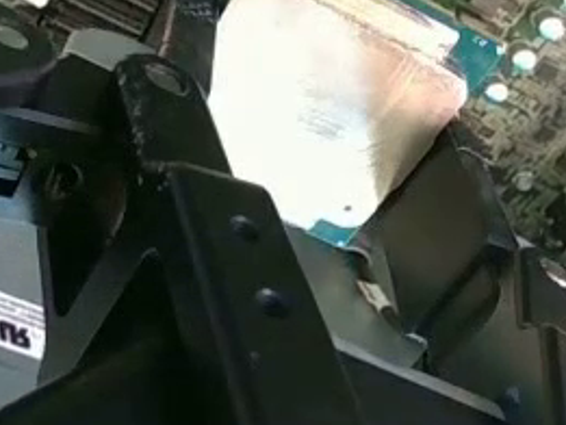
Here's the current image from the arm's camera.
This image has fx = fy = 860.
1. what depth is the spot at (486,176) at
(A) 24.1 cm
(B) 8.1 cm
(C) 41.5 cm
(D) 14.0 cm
D
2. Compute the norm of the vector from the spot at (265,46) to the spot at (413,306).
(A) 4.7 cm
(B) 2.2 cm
A
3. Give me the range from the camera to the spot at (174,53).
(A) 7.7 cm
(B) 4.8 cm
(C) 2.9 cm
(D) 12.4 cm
D
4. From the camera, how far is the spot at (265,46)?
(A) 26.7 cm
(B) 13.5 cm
B
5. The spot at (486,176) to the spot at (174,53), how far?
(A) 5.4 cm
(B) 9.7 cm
A
